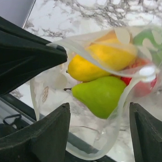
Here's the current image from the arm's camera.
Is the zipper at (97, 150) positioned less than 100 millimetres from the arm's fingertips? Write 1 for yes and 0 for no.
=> 0
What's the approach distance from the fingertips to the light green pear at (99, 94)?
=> 80 millimetres.
